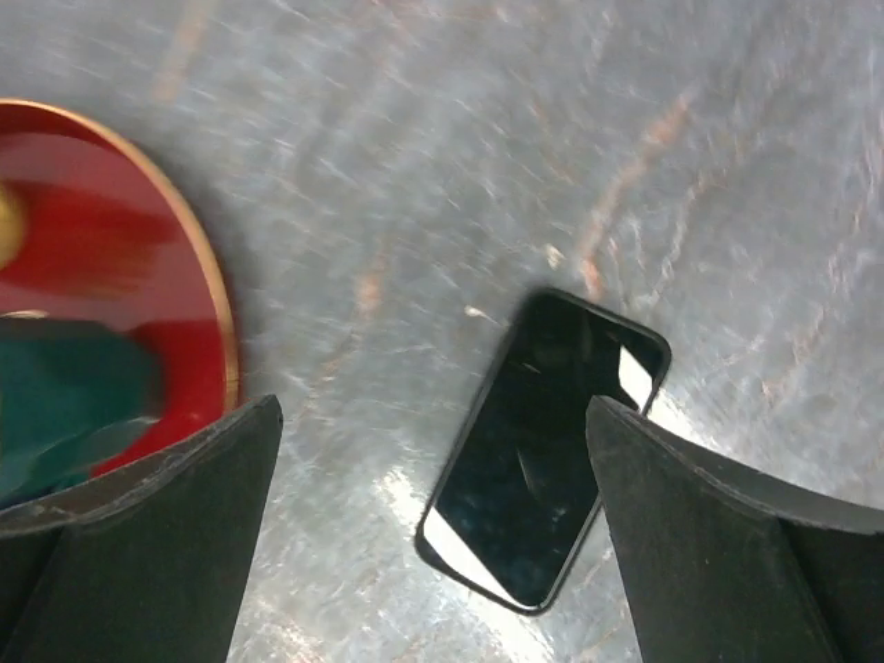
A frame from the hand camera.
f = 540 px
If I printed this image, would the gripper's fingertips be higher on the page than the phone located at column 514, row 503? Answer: yes
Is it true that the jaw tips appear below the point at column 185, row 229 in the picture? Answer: yes
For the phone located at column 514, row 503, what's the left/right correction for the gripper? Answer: 3.9cm right
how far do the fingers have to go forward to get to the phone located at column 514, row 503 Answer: approx. 2.6cm
